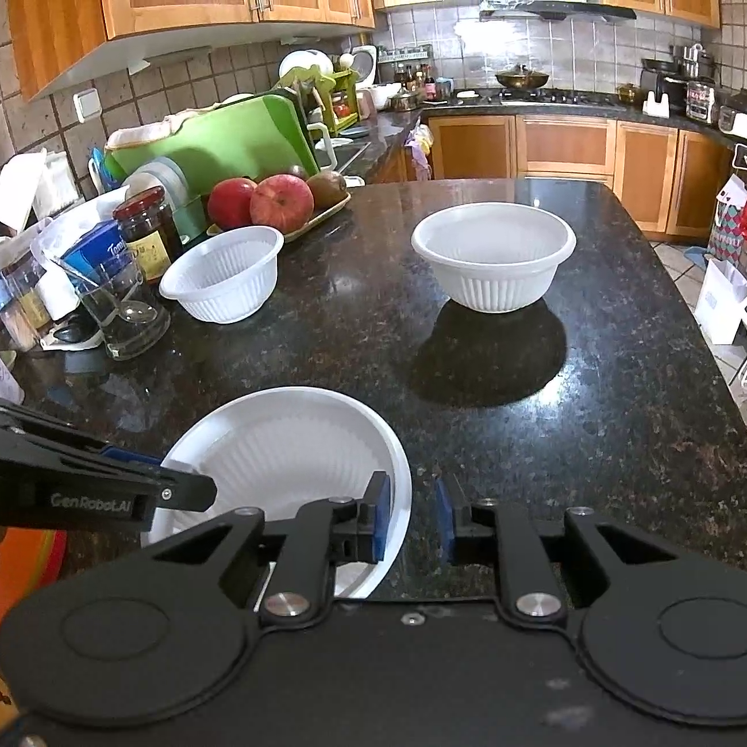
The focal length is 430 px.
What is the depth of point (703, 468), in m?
0.216
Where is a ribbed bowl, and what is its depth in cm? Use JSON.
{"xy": [505, 234], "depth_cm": 36.7}
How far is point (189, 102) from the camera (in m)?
1.098
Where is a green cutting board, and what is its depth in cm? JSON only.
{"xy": [253, 138], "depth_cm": 57.6}
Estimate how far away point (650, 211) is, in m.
2.301
